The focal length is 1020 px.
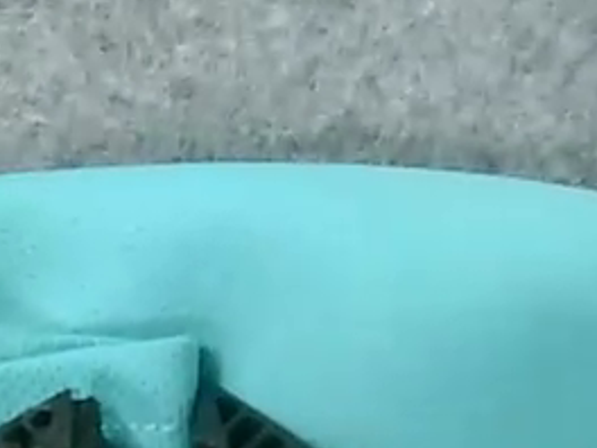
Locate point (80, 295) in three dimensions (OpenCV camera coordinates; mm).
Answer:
(-28, 9, 131)

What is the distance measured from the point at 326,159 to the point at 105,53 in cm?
3.5

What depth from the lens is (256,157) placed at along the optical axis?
141 millimetres

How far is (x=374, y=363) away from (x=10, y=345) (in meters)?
0.047

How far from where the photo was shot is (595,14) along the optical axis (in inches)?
5.34

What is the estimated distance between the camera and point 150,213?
5.19 inches

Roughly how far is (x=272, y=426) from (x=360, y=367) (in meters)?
0.013

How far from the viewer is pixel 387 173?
134mm

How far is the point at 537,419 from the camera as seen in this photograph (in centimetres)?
12.1

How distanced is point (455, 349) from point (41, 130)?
6.6cm

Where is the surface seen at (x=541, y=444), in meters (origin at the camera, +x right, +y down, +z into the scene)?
(0.028, 0.025, 0.121)

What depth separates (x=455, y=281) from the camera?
0.406ft

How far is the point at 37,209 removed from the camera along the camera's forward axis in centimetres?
13.4

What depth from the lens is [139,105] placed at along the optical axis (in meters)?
0.143

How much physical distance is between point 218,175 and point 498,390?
44 millimetres

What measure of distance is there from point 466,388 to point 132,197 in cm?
4.8

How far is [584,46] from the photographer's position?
0.446 ft

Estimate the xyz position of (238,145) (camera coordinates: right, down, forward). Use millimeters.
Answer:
(-8, -11, 142)
